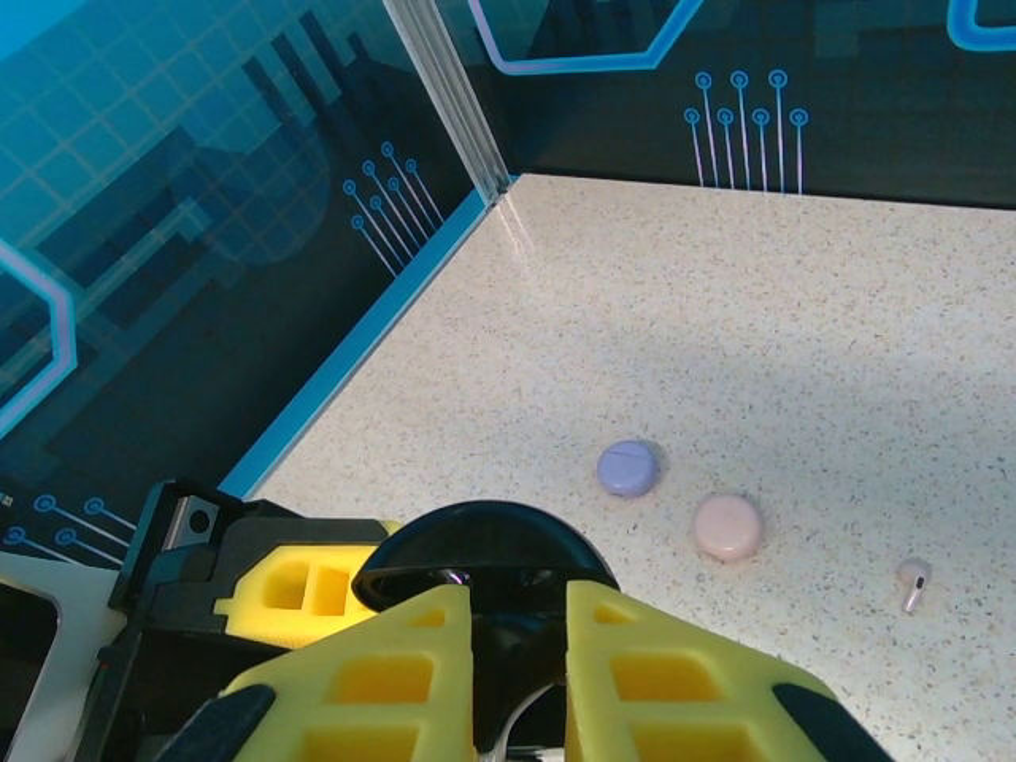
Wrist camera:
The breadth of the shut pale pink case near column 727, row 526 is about 1.9 inches.
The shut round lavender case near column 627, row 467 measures 2.0 inches across.
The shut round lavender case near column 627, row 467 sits 19.9 inches from the camera.
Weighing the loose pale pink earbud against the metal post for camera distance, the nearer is the loose pale pink earbud.
